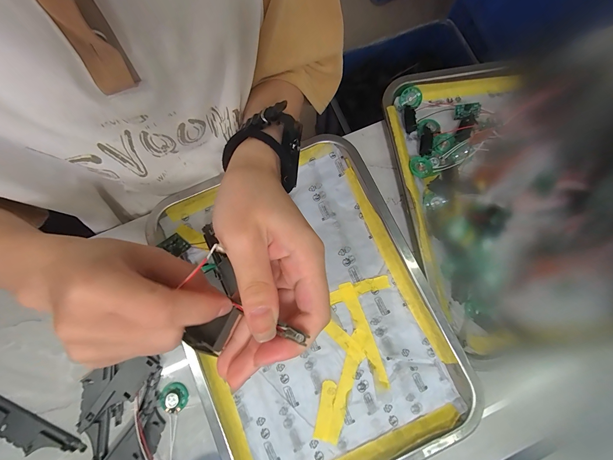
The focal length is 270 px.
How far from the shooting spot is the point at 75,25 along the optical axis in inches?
5.94

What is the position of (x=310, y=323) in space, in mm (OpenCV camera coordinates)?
(2, 48, 140)

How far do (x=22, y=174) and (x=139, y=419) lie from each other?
0.840ft

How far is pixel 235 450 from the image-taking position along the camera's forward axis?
0.270 metres

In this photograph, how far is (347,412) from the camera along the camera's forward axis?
0.285 m

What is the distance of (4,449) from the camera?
27.9 centimetres

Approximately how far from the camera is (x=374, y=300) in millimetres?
309

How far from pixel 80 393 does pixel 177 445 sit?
119 mm

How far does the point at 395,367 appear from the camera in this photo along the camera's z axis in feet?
0.964

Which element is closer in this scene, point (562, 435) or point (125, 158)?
point (125, 158)

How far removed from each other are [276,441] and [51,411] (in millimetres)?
240

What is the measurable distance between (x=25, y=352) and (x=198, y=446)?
21.7 cm

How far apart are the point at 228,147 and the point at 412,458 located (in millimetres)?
330

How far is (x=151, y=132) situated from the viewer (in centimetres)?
23.9

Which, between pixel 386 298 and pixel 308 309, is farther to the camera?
pixel 386 298

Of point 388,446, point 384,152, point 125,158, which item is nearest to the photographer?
point 125,158

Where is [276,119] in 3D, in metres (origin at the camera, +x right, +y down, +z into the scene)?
(-0.022, -0.080, 0.196)

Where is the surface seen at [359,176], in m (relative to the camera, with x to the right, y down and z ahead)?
(0.063, -0.063, 0.322)

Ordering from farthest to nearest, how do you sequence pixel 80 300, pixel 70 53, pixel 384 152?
1. pixel 384 152
2. pixel 70 53
3. pixel 80 300

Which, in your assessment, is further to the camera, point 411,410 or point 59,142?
point 411,410

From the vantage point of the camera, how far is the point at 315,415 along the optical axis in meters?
0.285

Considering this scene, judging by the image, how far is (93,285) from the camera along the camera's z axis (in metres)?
0.125

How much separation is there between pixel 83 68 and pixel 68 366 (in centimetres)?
30.4
